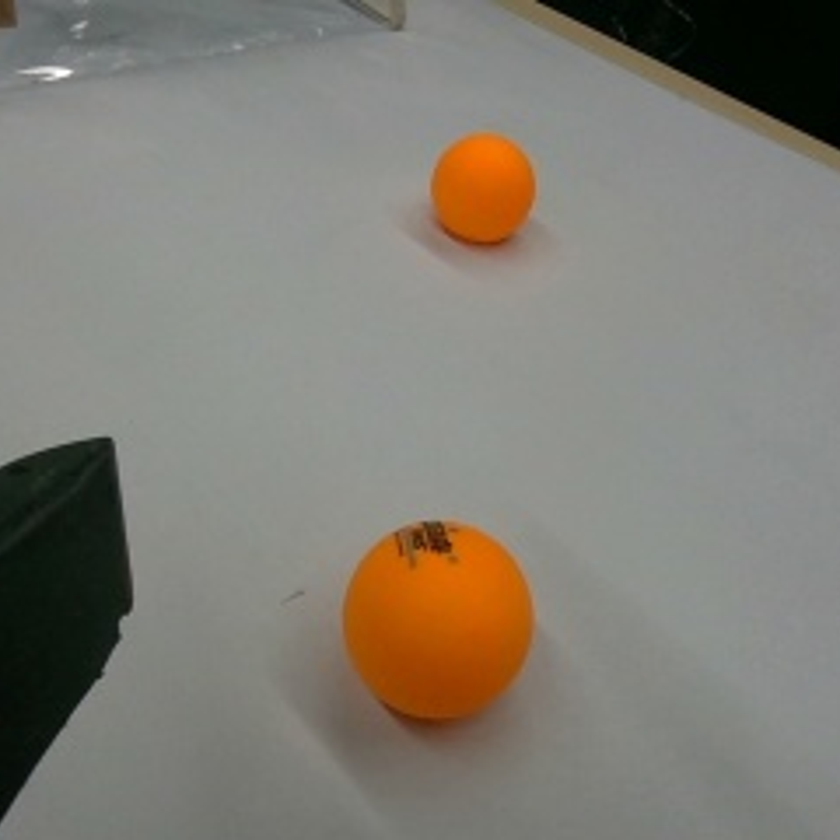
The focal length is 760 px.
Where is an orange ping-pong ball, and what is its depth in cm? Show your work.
Position in the image: (439, 603)
Edge pixels: (439, 523), (439, 719)
Size in the image = 719 - 523 = 196 px
Physical size: about 3.8 cm
Distance = focal length * physical size / size in the image = 760 * 3.8 / 196 = 14.7 cm
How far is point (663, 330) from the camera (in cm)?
28.0
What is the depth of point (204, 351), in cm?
23.2
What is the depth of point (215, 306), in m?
0.248
